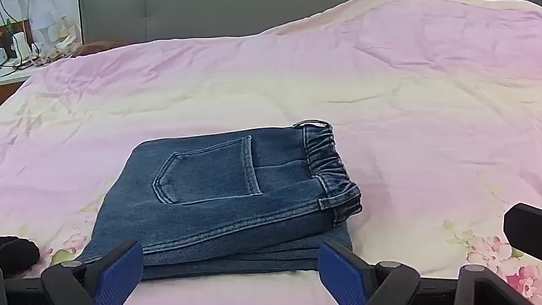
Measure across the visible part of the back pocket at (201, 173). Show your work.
True size ≈ 12.3 cm
Opposite edges: (153, 182), (252, 165)
Apparent size = √((252 − 153)² + (182 − 165)²) = 100 px
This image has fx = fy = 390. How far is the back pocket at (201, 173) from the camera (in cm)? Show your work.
Distance from the camera = focal length × true size ÷ apparent size = 390 × 12.3 ÷ 100 = 48.0 cm
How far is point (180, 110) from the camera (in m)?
0.771
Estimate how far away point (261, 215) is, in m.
0.381
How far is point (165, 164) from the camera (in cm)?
50.7
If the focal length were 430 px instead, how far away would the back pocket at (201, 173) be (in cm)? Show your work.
Distance from the camera = focal length × true size ÷ apparent size = 430 × 12.3 ÷ 100 = 52.9 cm
